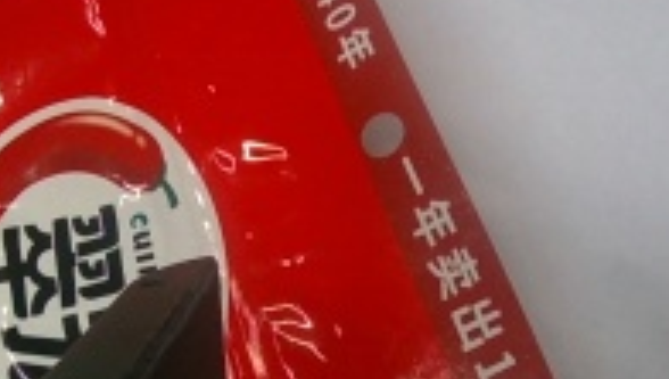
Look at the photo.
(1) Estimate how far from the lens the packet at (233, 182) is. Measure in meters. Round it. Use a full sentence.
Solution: Along the camera's viewing axis, the packet at (233, 182) is 0.14 meters out.
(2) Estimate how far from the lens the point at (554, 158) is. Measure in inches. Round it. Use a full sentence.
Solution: The range from the camera to the point at (554, 158) is 6 inches.
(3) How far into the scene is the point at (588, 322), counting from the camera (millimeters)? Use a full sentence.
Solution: Measured from the camera, the point at (588, 322) is 128 millimeters away.
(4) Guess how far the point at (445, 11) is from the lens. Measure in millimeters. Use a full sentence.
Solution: Relative to the camera, the point at (445, 11) sits at a depth of 174 millimeters.
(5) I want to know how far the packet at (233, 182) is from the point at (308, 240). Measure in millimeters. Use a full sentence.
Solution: Measured in 3D, the distance from the packet at (233, 182) to the point at (308, 240) is 20 millimeters.
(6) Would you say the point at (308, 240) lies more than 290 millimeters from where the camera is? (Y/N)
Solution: N
